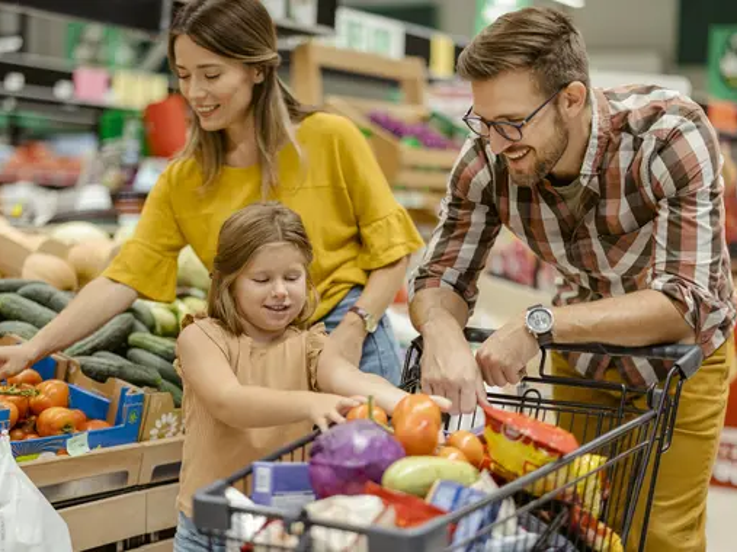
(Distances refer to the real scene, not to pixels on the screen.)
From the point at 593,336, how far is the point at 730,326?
472mm

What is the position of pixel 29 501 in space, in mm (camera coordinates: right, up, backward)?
(-781, -521, -2406)

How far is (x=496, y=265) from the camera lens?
685 centimetres

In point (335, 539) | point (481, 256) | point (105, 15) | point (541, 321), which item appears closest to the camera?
point (335, 539)

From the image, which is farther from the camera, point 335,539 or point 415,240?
point 415,240

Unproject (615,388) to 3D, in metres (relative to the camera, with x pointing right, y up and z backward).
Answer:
(0.46, -0.21, -1.98)

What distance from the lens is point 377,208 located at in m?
2.60

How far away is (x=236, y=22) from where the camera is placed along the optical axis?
244cm

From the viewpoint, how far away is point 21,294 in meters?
3.57

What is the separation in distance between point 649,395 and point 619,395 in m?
0.55

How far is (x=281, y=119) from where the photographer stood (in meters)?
2.58

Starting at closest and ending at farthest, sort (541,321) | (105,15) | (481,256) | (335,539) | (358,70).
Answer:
1. (335,539)
2. (541,321)
3. (481,256)
4. (105,15)
5. (358,70)

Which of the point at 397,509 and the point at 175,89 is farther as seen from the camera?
the point at 175,89

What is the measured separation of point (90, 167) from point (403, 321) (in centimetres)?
366

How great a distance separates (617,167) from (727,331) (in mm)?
482

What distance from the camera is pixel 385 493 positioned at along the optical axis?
4.77 ft

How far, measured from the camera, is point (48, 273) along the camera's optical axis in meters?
3.83

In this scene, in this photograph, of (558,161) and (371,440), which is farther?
(558,161)

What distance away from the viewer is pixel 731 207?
323 inches

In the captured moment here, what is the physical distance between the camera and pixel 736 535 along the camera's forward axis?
16.2 feet

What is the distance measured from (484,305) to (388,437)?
381cm

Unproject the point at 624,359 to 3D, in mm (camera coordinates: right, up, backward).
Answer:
(559, -183, -2335)

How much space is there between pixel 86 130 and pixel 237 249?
54.7ft
